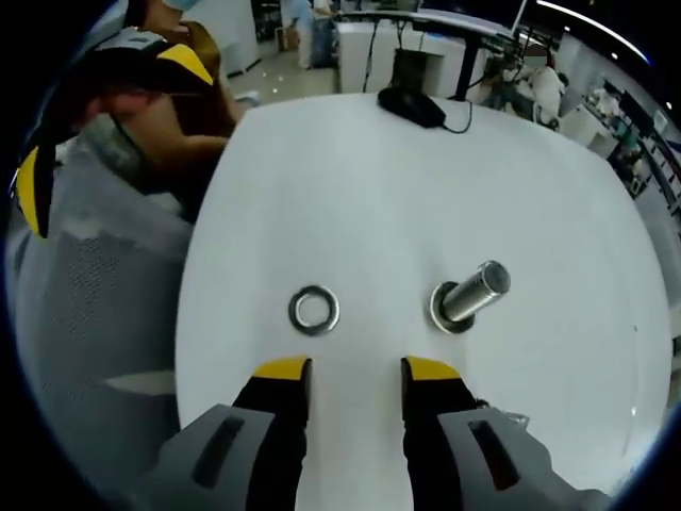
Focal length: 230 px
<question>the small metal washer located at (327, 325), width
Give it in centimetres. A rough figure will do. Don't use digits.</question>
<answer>Four centimetres</answer>
